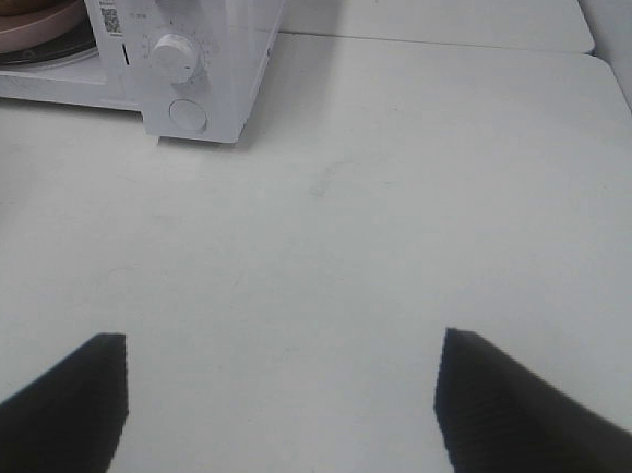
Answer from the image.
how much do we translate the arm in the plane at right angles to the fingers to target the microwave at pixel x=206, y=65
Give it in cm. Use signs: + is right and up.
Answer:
-5.7, +3.7
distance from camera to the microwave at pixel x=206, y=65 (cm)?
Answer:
47.1
